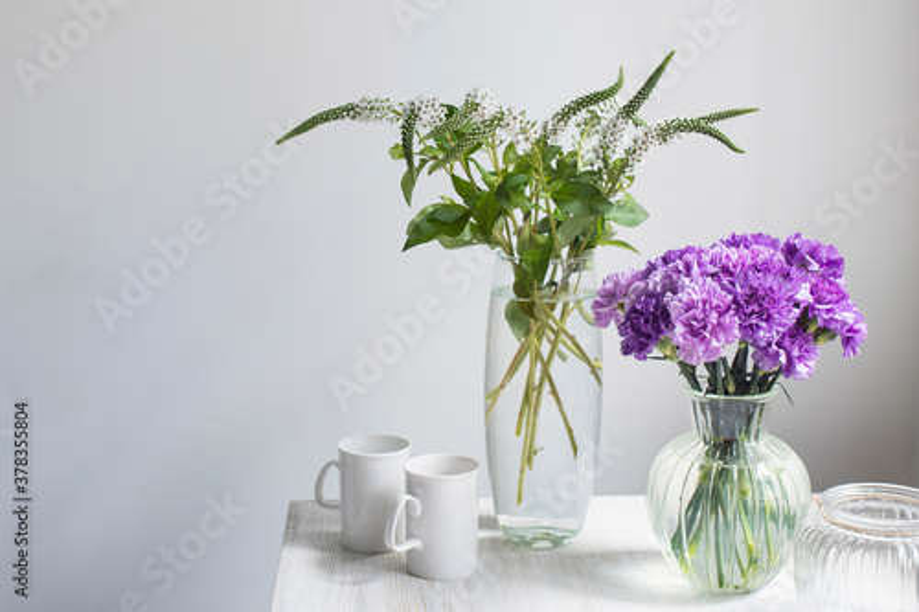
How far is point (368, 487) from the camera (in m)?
1.151
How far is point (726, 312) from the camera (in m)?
0.987
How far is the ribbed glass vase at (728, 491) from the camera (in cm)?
104.0
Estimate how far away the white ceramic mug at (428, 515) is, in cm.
109.3
